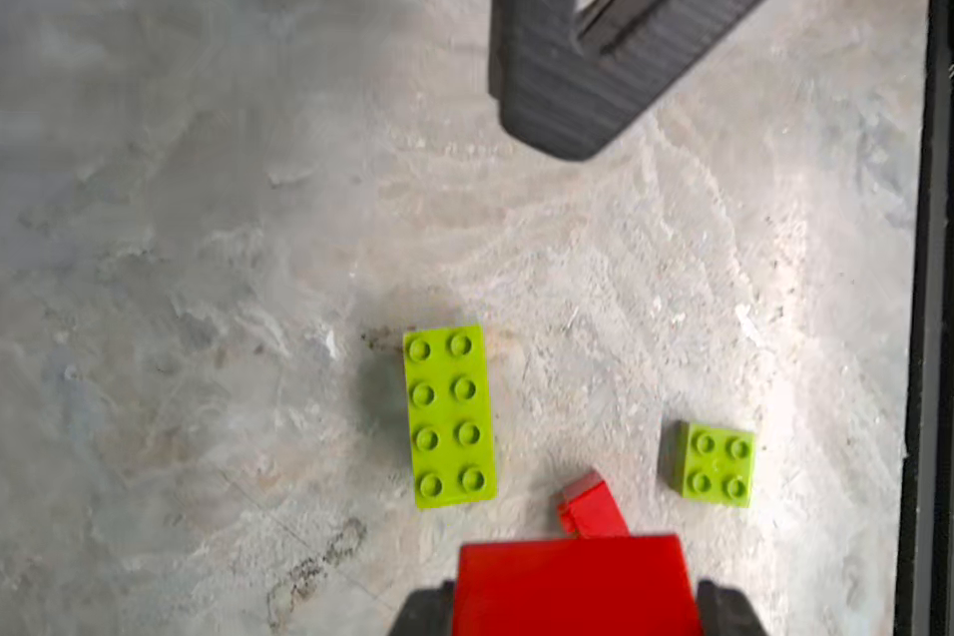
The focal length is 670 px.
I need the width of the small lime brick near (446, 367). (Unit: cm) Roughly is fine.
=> About 3 cm
